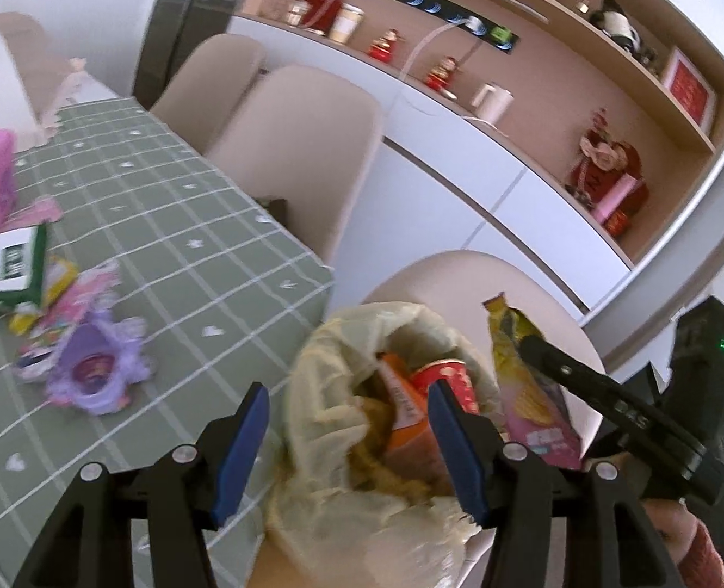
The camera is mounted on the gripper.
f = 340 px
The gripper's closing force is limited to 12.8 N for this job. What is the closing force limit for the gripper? The closing force limit is 12.8 N.
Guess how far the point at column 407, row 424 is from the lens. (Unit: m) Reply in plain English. The camera is 0.239 metres from the point at column 407, row 424.
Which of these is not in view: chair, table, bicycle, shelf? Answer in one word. Bicycle
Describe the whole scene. A table with a green-grey checked cover has colorful wrappers and a purple plastic item on it, with beige chairs alongside. A black gripper holds a shiny yellow and pink wrapper next to a bin lined with a pale yellowish bag that already has trash in it. Behind the chairs are white cabinets and a wooden shelf with small decorations.
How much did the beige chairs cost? The photo doesn't show what the chairs cost, so I can't tell.
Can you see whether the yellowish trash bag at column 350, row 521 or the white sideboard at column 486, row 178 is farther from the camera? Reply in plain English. The white sideboard lies farther out.
